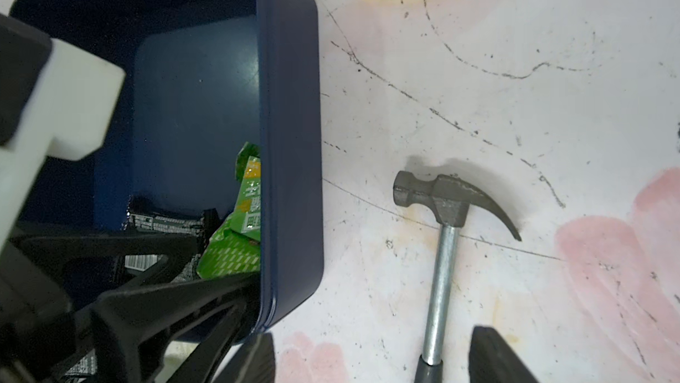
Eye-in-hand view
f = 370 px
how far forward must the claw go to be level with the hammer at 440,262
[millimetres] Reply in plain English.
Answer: Measured along the approach axis, the fingertips are short of the hammer at 440,262 by 82 millimetres.
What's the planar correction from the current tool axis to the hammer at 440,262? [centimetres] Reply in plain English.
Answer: In the gripper's frame, pointing the fingers straight at the hammer at 440,262 calls for a shift of 3.6 centimetres to the right and 4.9 centimetres down.
